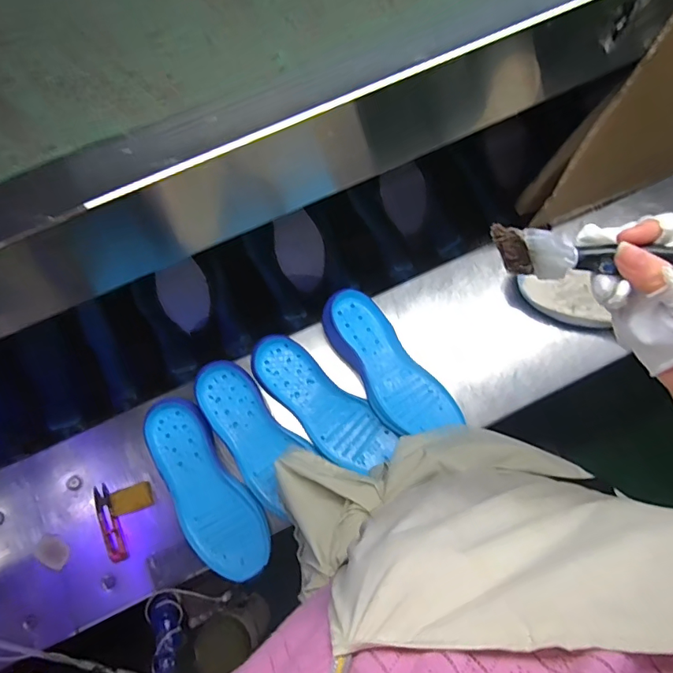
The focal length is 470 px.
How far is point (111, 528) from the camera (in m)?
0.61
